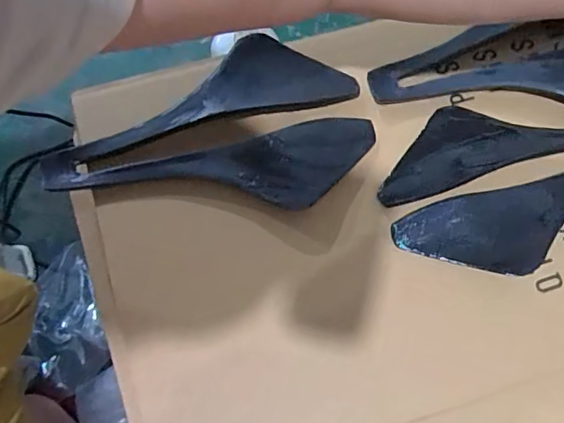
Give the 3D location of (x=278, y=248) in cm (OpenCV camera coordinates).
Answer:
(-0.3, 2.6, 35.3)

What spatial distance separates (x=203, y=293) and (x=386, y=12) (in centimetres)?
21.0

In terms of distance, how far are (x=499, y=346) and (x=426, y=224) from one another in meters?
0.096

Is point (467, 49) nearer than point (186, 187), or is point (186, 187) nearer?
point (186, 187)

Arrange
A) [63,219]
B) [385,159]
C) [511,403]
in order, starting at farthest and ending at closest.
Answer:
[63,219] → [385,159] → [511,403]

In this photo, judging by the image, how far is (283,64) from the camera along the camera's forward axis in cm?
38.3

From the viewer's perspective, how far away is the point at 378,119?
0.385 meters

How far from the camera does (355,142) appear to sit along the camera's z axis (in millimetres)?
373

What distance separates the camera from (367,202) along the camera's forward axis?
0.364 metres

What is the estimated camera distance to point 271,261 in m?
0.350

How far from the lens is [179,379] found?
32.6 cm

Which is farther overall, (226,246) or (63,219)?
(63,219)

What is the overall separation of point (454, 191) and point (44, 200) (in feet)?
2.102

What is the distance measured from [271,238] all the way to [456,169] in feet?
0.475

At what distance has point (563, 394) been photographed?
1.098 feet

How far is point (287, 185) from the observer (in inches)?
13.78

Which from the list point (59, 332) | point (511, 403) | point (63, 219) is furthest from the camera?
point (63, 219)

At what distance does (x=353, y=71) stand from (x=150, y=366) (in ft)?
0.872

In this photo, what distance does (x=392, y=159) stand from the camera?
0.374 meters

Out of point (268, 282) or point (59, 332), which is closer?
point (268, 282)

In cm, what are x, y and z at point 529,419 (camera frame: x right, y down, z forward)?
(16.3, 13.7, 32.8)

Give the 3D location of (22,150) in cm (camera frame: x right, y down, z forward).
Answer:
(-40.9, -9.6, 78.6)
